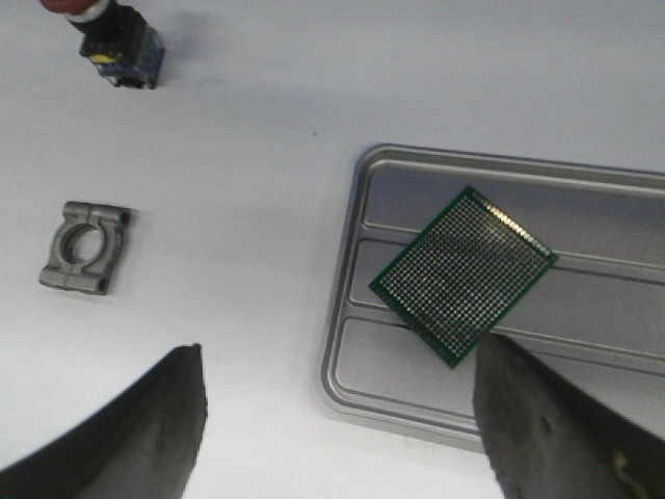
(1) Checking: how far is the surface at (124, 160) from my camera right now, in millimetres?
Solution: ~328mm
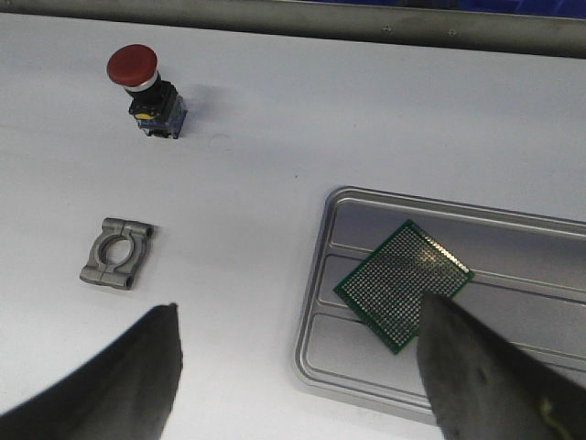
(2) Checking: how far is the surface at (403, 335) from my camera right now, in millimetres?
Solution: ~304mm
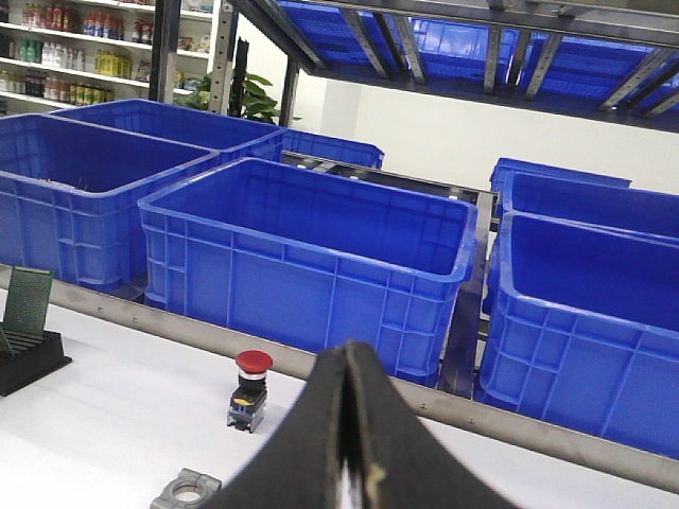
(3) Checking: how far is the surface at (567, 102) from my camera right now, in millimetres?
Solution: ~2248mm
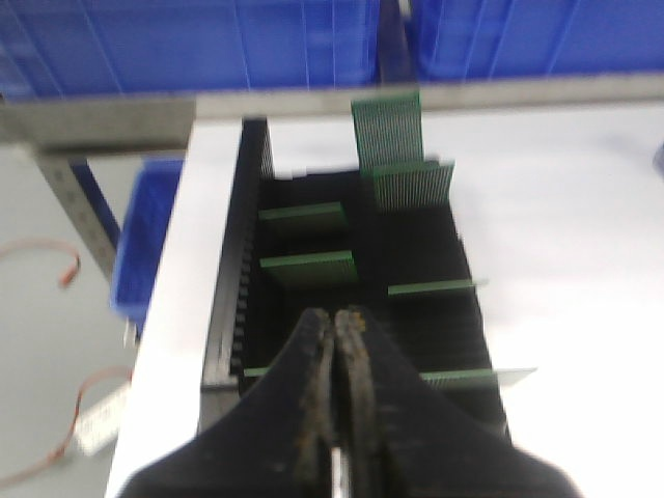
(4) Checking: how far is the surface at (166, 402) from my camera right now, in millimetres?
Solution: ~358mm
